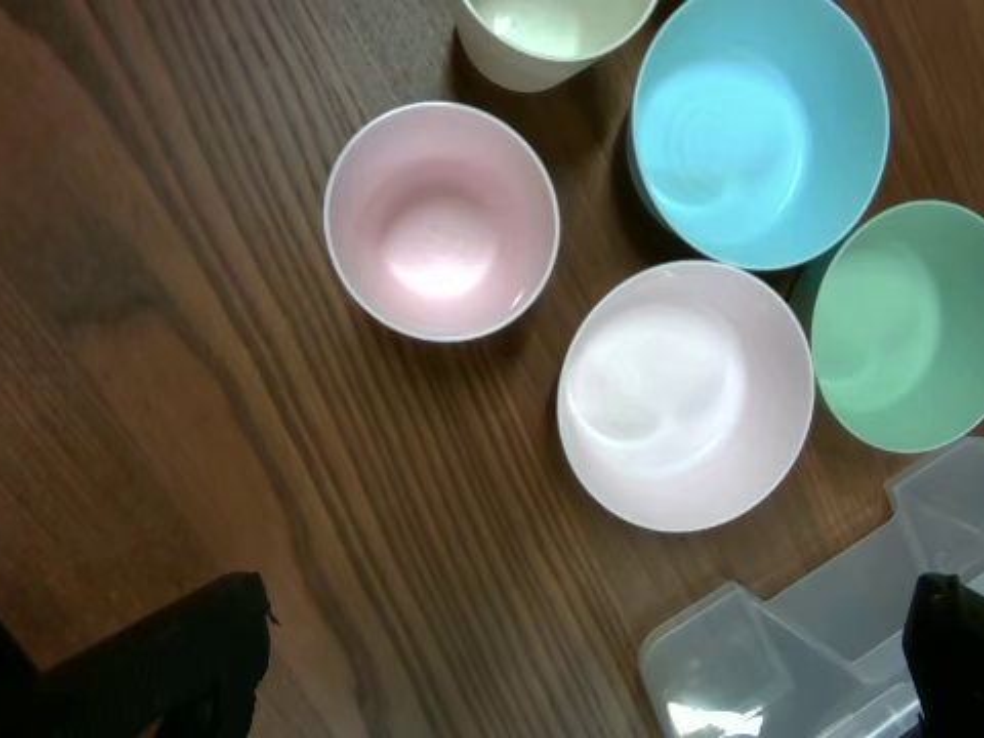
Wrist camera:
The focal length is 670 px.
Query: Going 0.6 metres along the direction the fingers point: short of the light blue cup near (761, 121) still? Answer yes or no.
Result: No.
Query: The gripper must shift which way to line up with the light blue cup near (761, 121), left or right?
Result: right
Query: For alignment with the light blue cup near (761, 121), how much vertical motion in the tool frame does the gripper need? Measure in meters. Number only. Count up as positive.
Result: 0.04
